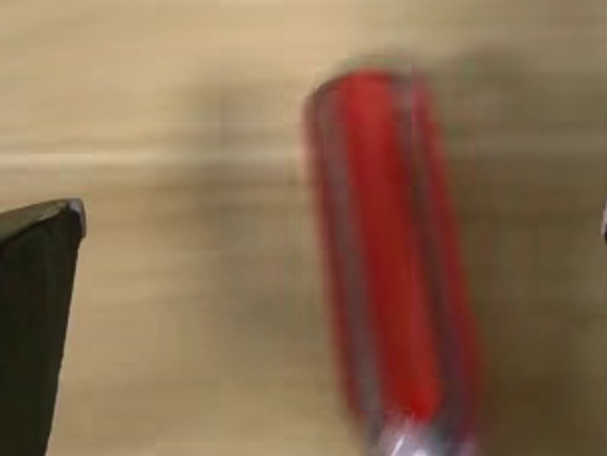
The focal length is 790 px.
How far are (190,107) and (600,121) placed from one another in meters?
0.082

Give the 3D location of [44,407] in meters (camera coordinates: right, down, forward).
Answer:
(-0.028, 0.020, 0.088)

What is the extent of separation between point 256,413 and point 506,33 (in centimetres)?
8.9

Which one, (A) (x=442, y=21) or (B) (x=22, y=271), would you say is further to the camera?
(A) (x=442, y=21)

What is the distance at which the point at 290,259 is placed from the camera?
0.154 meters

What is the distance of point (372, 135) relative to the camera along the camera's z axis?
13.8cm

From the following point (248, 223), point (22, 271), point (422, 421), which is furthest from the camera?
point (248, 223)

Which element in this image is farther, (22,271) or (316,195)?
(316,195)

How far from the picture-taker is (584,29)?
0.155m

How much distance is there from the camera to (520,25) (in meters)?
0.158

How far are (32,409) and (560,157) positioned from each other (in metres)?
0.108

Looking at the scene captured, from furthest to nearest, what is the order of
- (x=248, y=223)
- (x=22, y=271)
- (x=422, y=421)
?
(x=248, y=223)
(x=422, y=421)
(x=22, y=271)

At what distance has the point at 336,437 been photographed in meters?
0.145

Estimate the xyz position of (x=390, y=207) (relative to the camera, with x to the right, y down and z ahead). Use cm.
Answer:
(1.5, -0.4, 13.5)

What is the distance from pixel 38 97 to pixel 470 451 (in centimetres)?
11.4

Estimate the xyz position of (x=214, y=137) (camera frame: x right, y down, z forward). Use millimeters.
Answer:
(-18, -19, 162)

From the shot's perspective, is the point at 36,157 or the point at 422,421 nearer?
the point at 422,421

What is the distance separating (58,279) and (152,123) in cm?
7.6

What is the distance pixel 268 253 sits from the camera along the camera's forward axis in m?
0.154

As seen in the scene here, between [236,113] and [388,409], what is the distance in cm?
6.8

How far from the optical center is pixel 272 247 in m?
0.155

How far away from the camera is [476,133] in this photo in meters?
0.154

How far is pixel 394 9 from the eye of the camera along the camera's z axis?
16.3cm
